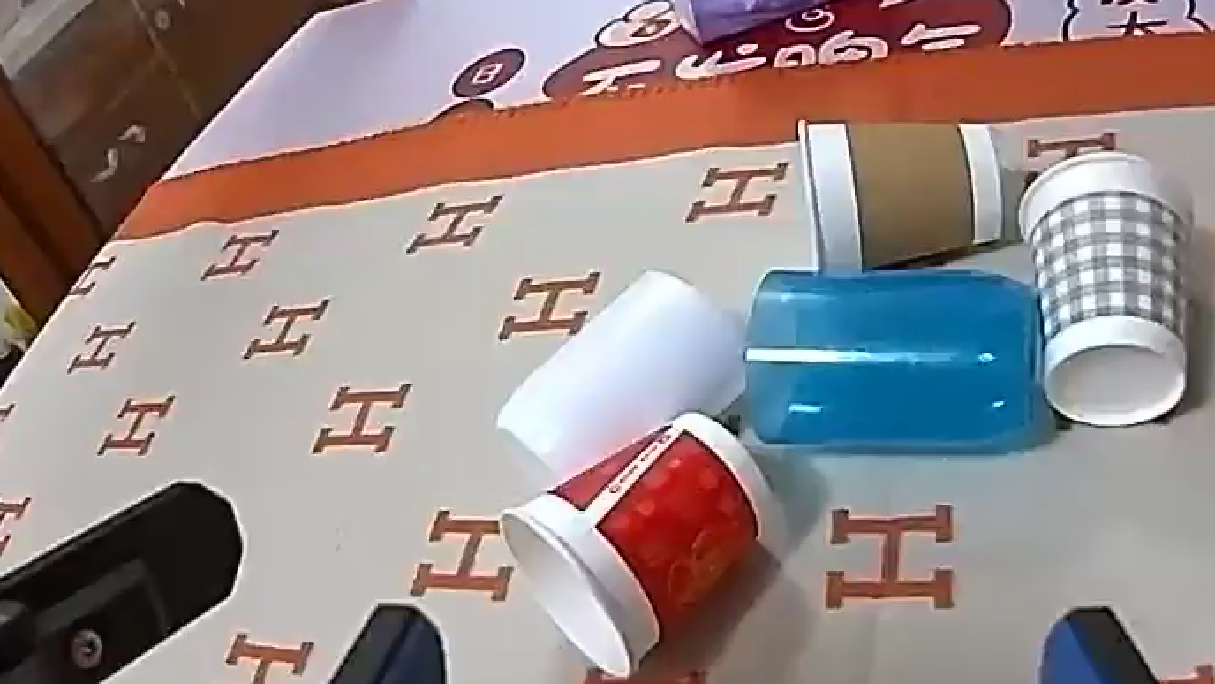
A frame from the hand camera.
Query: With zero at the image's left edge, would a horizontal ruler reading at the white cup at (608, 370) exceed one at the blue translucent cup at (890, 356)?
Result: no
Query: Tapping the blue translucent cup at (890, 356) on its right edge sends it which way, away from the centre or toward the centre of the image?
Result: toward the centre
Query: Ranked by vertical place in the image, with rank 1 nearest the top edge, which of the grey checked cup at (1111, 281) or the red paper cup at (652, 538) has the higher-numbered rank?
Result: the red paper cup
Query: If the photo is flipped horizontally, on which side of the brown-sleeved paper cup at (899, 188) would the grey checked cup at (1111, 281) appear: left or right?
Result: left
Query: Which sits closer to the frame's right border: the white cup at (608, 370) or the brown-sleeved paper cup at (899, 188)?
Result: the brown-sleeved paper cup
